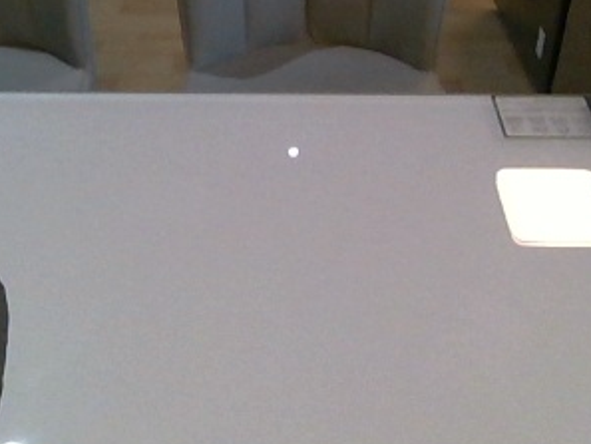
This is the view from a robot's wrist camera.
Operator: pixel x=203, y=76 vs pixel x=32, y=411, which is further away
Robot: pixel x=203, y=76
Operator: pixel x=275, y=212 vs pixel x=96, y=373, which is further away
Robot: pixel x=275, y=212
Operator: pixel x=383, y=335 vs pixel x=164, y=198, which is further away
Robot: pixel x=164, y=198
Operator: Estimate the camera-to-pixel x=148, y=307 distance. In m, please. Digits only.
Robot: 0.583
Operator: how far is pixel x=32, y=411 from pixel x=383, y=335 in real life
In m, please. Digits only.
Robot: 0.236
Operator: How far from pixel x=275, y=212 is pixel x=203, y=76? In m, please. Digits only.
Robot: 0.729
